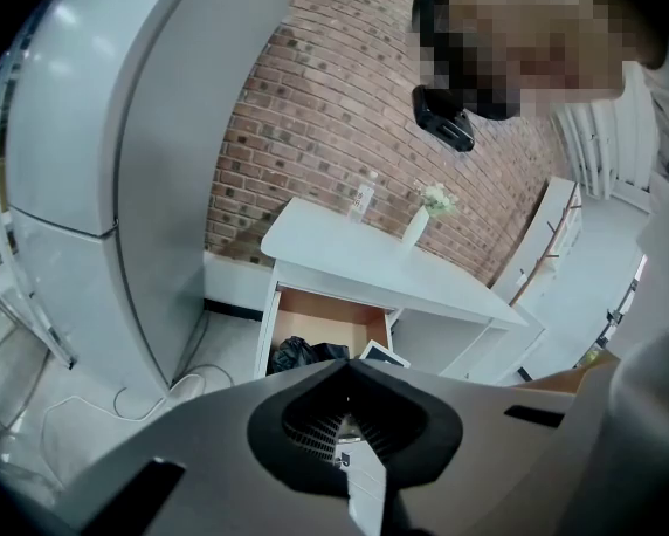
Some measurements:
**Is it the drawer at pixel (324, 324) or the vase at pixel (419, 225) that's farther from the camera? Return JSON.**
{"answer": "vase"}

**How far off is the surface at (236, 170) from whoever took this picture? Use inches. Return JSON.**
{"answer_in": 25.3}

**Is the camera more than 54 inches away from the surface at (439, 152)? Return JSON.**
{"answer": false}

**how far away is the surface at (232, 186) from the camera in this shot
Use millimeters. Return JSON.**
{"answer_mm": 669}

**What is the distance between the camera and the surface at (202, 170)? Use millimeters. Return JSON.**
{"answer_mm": 480}

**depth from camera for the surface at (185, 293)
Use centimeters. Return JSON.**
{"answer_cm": 59.1}

